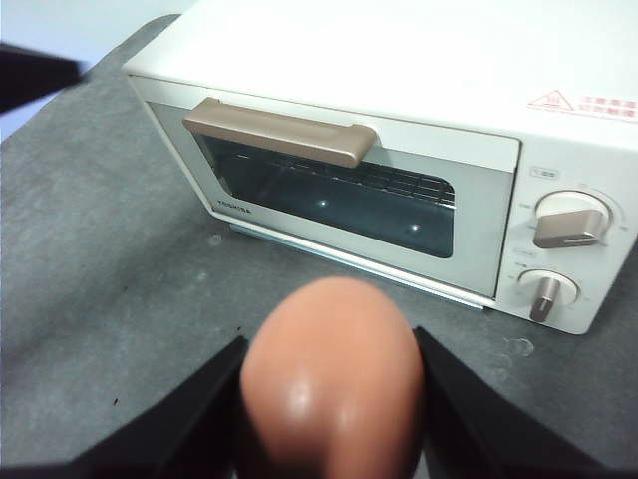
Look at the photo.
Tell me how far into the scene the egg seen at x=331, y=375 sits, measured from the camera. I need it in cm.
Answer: 8.5 cm
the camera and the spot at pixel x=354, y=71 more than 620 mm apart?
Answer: nope
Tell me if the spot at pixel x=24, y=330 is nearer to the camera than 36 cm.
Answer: nope
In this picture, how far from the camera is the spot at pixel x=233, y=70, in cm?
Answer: 31.5 cm
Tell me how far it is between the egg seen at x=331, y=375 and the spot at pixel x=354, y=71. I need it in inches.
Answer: 9.4 in
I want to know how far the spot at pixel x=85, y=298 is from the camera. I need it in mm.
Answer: 477 mm
